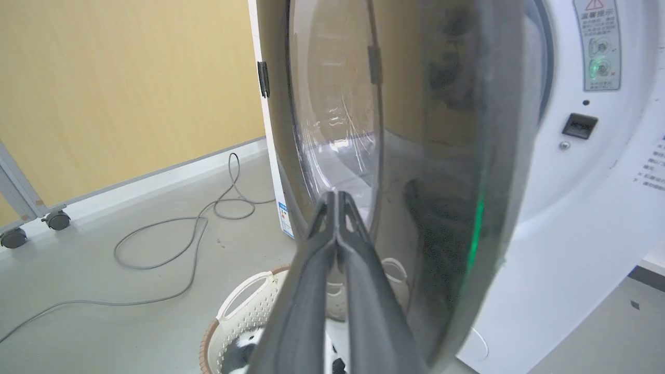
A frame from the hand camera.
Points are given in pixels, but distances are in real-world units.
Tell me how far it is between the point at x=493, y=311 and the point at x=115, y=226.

Approx. 106.5 cm.

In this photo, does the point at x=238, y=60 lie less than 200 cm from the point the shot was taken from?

Yes.

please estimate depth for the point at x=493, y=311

Approx. 37.7 cm.

